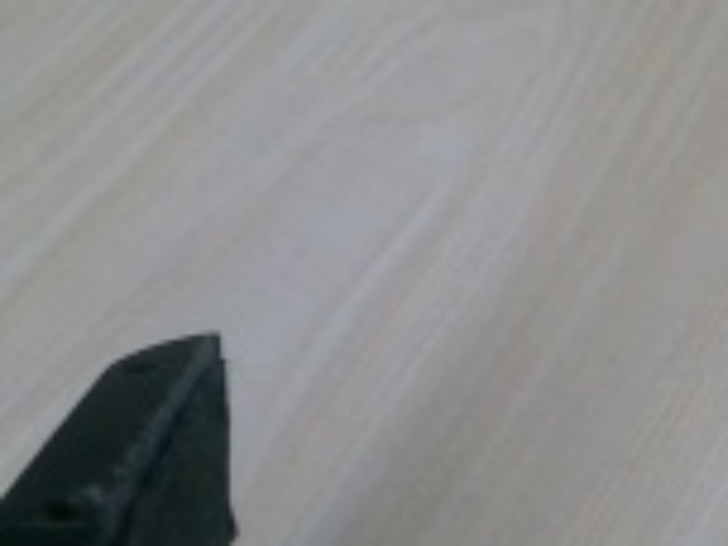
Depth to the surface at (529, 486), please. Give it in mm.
211
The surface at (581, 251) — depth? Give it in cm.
23.7
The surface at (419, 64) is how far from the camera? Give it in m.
0.261
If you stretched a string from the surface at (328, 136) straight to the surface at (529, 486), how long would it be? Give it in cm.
9.5
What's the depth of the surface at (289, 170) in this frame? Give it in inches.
9.7
